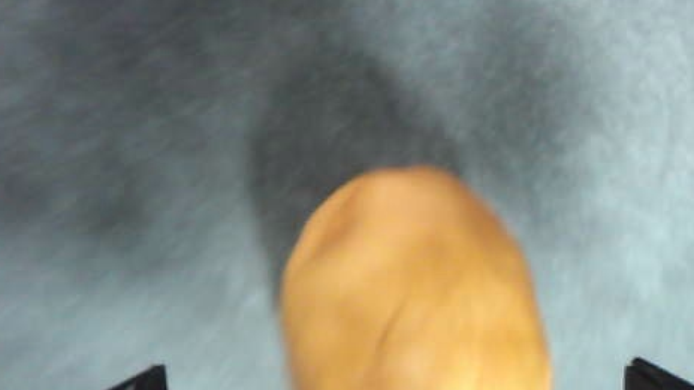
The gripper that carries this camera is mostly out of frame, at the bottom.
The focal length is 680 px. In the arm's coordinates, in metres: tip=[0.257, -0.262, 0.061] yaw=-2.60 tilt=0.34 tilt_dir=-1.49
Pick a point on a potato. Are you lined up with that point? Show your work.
Potato: pixel (418, 338)
Where the gripper would land: (398, 384)
Error right in the image ≈ 0.003 m
Error up in the image ≈ 0.010 m
Image right, in the arm's axes = (cos(yaw), sin(yaw)) = (cos(-2.60), sin(-2.60)) = (-0.857, -0.516)
Image up, in the arm's axes = (-sin(yaw), cos(yaw)) = (0.516, -0.857)
Move = error right · image right + error up · image up = 0.003 · (-0.857, -0.516) + 0.010 · (0.516, -0.857) = (0.003, -0.010) m
Goal = tip + move = (0.257, -0.262) + (0.003, -0.010) = (0.260, -0.272) m
Distance to move = √(0.003² + (-0.010)²) = 0.010 m
Lined up (within 0.02 m)? 0.010 < 0.02, so yes
